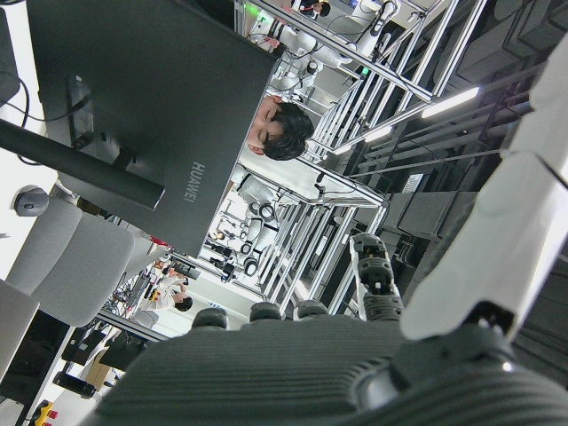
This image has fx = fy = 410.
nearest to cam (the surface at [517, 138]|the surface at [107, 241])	the surface at [517, 138]
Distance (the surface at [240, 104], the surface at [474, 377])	51.5 centimetres
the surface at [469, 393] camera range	8.5 centimetres
